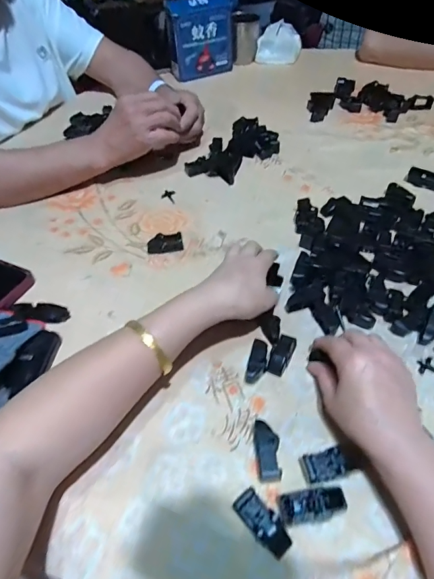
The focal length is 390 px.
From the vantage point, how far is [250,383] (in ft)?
1.301

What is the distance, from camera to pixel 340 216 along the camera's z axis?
0.538 m

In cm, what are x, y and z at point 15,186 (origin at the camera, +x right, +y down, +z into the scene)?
(-31.5, -16.0, 61.5)

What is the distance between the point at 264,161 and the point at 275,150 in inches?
1.34

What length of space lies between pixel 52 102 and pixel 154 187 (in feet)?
1.461

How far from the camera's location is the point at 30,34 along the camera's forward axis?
80.4cm

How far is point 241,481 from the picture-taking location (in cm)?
33.6

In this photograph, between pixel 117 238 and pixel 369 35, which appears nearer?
pixel 117 238

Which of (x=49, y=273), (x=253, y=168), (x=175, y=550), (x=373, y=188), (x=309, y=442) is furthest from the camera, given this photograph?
(x=253, y=168)

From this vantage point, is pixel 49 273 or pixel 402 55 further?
pixel 402 55

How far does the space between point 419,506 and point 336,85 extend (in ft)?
2.780

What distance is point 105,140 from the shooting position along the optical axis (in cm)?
61.5

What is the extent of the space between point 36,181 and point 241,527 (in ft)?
1.825

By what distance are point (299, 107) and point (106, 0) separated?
1.665 m

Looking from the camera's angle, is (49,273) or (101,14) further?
(101,14)

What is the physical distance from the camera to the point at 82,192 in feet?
2.114

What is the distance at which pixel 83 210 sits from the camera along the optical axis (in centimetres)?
61.4

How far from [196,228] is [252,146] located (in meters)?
0.230

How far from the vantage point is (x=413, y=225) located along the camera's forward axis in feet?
1.738

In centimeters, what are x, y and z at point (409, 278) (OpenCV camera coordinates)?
(23.2, -1.3, 47.2)

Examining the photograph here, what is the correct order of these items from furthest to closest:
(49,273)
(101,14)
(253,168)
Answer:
1. (101,14)
2. (253,168)
3. (49,273)

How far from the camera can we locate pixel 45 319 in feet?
1.489

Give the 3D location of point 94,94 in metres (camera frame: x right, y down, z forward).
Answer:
(-0.299, -0.477, 0.962)
